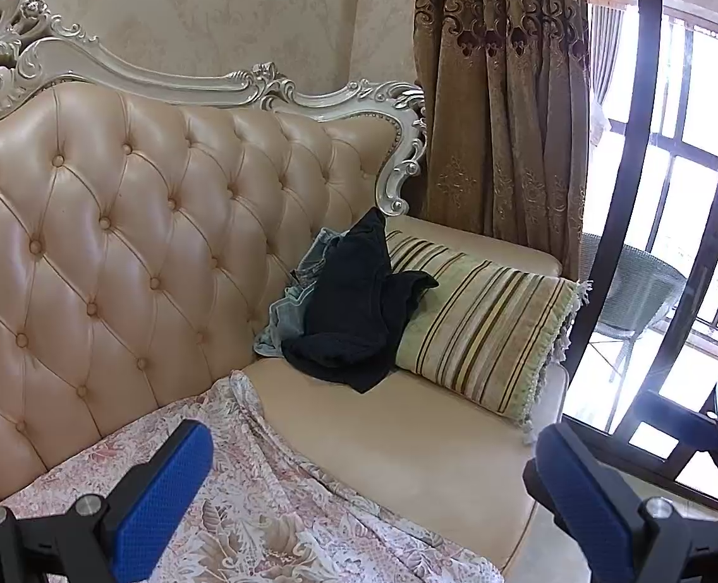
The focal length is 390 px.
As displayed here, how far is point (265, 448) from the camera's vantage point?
53.4cm

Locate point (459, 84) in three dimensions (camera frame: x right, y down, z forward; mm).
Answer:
(243, -520, 851)

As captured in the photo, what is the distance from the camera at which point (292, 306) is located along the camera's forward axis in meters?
0.784

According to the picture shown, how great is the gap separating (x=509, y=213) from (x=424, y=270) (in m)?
0.322

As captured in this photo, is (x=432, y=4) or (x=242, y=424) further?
(x=432, y=4)

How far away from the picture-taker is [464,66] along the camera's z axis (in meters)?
0.823

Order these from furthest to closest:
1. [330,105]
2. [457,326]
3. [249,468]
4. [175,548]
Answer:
[330,105] > [457,326] > [249,468] > [175,548]

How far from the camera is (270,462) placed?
0.509 m

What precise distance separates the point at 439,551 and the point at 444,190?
864mm

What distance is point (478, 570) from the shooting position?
36.2cm

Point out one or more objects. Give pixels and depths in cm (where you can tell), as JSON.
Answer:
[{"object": "bright window", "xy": [705, 173]}, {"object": "patterned brown curtain", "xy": [496, 78], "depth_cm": 78.0}, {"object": "sofa", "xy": [433, 444]}, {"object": "pink floral lace garment", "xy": [268, 558]}, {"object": "striped cushion", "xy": [483, 331], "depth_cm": 66.5}]

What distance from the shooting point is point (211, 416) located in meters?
0.581

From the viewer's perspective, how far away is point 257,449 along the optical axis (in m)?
0.525

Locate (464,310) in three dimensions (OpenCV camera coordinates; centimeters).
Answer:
(19.3, 3.3, 69.6)

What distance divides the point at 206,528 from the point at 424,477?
0.309m

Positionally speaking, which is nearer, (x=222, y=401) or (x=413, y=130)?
(x=222, y=401)

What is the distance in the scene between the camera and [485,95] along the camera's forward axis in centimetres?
84.8

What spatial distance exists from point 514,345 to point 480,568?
383 mm
